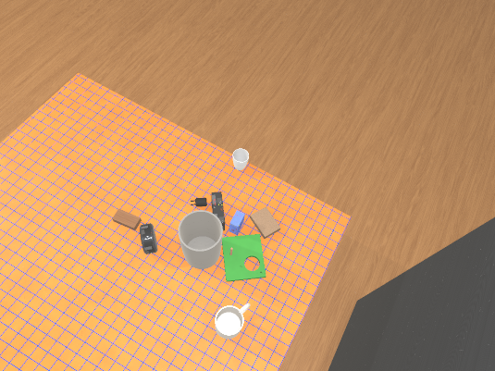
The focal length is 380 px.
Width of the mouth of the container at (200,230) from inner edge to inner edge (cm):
10.4
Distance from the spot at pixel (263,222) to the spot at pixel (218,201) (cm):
15.1
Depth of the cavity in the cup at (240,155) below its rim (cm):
6.0
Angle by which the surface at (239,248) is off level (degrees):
0
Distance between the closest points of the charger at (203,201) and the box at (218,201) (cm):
1.4
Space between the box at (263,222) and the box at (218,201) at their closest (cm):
8.3
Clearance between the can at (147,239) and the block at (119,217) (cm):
2.7
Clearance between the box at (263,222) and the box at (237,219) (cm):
2.6
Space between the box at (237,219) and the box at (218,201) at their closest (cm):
1.4
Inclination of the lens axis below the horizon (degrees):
61
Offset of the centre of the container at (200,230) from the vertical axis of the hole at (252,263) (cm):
15.1
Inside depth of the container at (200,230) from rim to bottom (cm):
16.8
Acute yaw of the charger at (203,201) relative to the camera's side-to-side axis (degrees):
6
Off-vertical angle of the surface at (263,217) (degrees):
90
